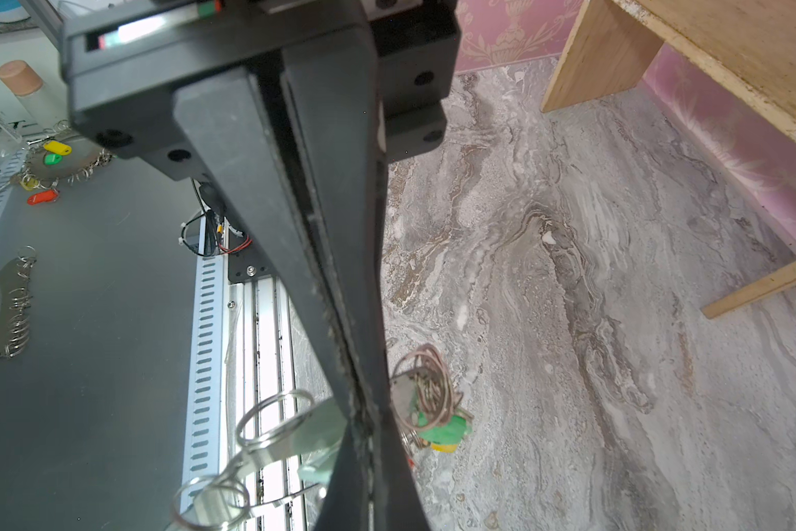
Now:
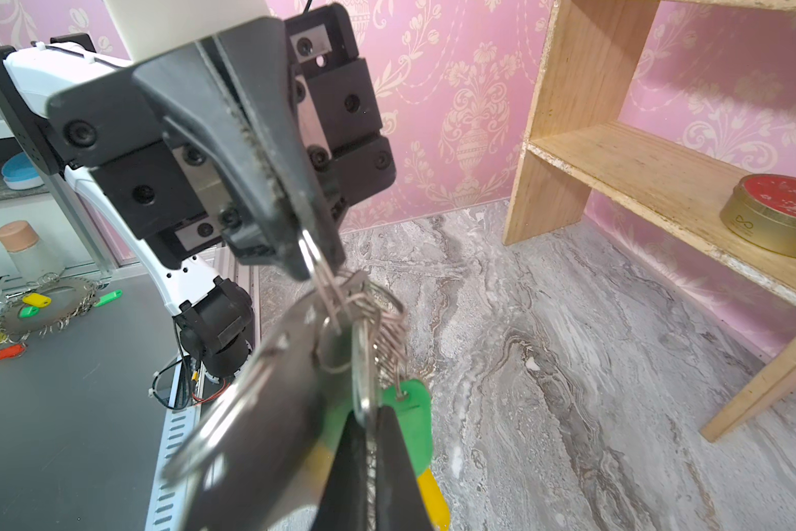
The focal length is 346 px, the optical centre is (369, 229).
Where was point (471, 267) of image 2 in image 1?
[501, 135]
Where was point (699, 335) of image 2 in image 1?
[732, 220]
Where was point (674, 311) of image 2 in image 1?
[714, 194]
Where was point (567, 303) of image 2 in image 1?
[598, 179]
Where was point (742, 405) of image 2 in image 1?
[757, 290]
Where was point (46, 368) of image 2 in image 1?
[81, 213]
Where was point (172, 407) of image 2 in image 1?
[202, 254]
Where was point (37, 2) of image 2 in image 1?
out of view
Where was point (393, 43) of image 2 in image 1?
out of view
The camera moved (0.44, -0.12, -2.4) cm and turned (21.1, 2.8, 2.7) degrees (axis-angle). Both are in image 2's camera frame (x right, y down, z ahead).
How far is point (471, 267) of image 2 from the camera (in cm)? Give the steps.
In image 1: (501, 135)
Lens distortion: small
Corrected for the turn = (501, 135) rotated by (-21.1, -2.8, -2.7) degrees = (477, 260)
Shift in y = 260 - 267 = -7 px, too small to triangulate
Depth by eye ≈ 67.4 cm
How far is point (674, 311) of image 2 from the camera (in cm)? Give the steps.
In image 1: (714, 194)
Lens distortion: small
Corrected for the turn = (714, 194) rotated by (-21.1, -2.8, -2.7) degrees = (690, 307)
Shift in x = 690 - 674 = 16 px
Pixels from centre = 690 - 369 = 321 px
Depth = (focal length · move right - pixels from centre · move ahead) / shift = (346 · 0.44 - 321 · (-2.4)) / 16 = (152.24 - (-770.4)) / 16 = 922.64 / 16 = 57.7 cm
